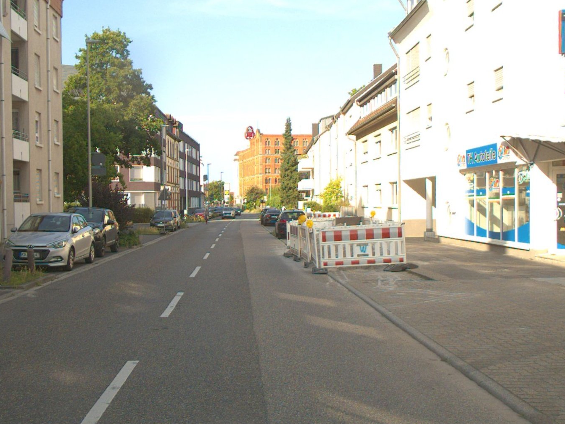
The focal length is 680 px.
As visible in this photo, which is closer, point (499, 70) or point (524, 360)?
point (524, 360)

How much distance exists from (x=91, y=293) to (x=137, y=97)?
49619 millimetres

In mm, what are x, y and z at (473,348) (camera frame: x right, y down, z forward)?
(2134, 1452, 7725)

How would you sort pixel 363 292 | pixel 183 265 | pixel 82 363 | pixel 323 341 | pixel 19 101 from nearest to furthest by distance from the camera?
pixel 82 363 → pixel 323 341 → pixel 363 292 → pixel 183 265 → pixel 19 101

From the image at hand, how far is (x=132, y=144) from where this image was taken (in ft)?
193

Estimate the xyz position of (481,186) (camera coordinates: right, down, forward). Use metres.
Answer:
(7.10, -0.86, 24.67)

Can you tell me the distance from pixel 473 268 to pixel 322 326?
790 centimetres

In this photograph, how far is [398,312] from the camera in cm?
1032

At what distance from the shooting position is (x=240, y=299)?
38.7ft

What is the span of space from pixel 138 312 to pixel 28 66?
1002 inches

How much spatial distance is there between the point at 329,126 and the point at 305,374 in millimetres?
64974

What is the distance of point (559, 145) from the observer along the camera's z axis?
17.2 meters

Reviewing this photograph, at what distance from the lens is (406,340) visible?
835 centimetres

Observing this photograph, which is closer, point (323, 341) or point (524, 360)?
point (524, 360)

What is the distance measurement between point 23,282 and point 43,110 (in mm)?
22682

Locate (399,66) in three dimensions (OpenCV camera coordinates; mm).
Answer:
(5693, -6754, 33400)

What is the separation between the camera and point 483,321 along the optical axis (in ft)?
30.7

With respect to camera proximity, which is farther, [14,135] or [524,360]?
[14,135]

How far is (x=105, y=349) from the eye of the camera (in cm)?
754

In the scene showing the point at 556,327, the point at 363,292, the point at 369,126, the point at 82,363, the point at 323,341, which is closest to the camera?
the point at 82,363

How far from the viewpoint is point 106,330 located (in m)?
8.83

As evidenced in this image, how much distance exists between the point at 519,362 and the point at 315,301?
16.5 feet

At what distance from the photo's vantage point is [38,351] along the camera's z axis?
299 inches
